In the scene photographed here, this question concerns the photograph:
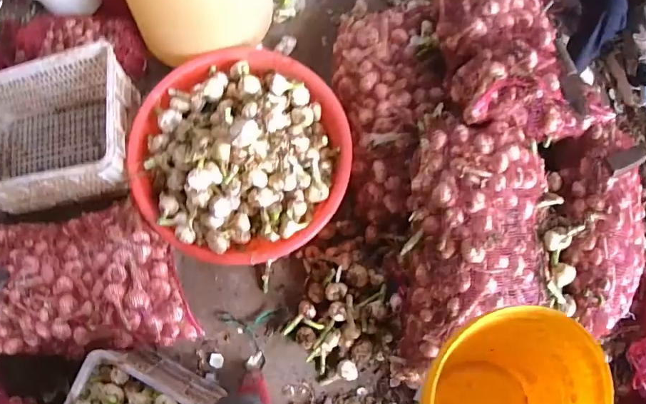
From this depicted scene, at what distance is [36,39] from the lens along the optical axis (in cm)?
116.3

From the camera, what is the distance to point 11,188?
0.925 m

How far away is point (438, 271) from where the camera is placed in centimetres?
93.8

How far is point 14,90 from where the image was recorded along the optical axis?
0.994 m

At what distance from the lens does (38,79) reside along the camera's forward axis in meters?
0.992

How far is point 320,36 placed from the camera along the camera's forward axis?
4.365ft

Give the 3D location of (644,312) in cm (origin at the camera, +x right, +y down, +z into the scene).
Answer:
(108.9, 36.7, 114.5)

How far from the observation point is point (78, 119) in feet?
3.899

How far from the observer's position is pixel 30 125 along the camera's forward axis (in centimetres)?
115.9

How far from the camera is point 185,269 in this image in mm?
1166
